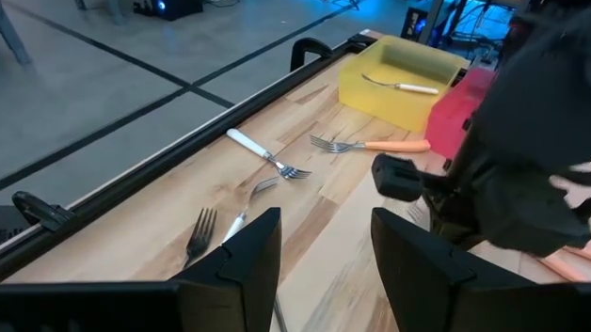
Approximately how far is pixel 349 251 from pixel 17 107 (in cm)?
234.8

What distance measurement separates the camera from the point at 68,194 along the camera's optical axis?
55.51 inches

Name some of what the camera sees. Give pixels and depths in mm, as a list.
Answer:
- yellow tray [372,86]: 538 mm
- orange-handled fork [376,145]: 493 mm

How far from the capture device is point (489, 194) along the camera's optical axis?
217mm

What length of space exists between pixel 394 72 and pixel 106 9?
11.344 ft

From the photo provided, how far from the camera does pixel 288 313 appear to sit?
0.303 m

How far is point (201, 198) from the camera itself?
401 mm

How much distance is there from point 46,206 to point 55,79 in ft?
7.626

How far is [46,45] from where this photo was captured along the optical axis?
243.8 cm

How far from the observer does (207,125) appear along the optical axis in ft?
1.615

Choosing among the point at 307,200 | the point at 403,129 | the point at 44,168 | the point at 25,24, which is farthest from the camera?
the point at 25,24

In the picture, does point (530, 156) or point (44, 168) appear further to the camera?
point (44, 168)

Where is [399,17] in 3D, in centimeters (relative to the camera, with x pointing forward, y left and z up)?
(353.6, -121.6, 173.7)

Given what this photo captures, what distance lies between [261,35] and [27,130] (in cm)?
196.6

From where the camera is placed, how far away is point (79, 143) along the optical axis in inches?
65.48

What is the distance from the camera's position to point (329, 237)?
37.1 centimetres

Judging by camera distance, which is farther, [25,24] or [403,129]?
[25,24]

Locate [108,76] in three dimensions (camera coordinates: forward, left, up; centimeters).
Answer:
(217.2, 133.1, 63.8)
